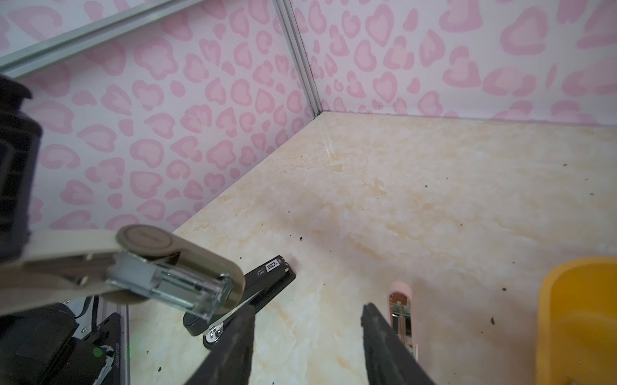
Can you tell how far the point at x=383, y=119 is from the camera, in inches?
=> Roughly 22.3 inches
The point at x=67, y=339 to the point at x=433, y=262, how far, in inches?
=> Roughly 19.8 inches
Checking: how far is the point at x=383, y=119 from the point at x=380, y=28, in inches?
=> Roughly 7.6 inches
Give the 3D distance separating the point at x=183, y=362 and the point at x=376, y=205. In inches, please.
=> Roughly 14.3 inches
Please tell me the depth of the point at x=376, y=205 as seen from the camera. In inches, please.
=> Roughly 14.6 inches
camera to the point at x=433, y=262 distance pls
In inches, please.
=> Roughly 10.7 inches
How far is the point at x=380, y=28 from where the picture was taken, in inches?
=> Roughly 19.6 inches
